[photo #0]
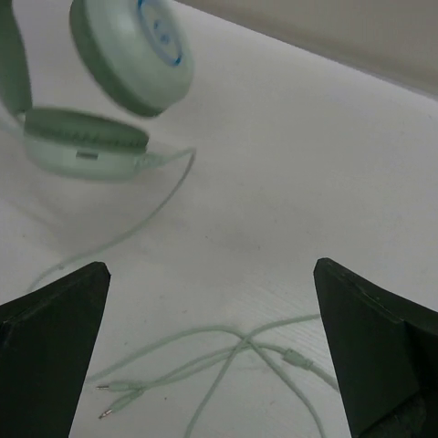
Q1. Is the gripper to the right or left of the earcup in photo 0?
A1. right

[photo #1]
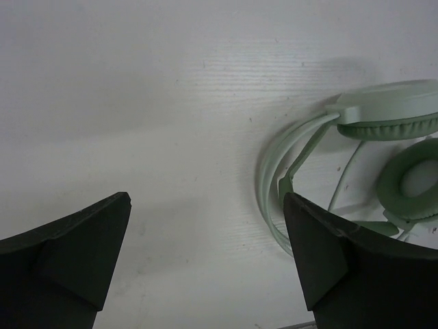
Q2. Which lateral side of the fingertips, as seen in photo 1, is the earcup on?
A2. right

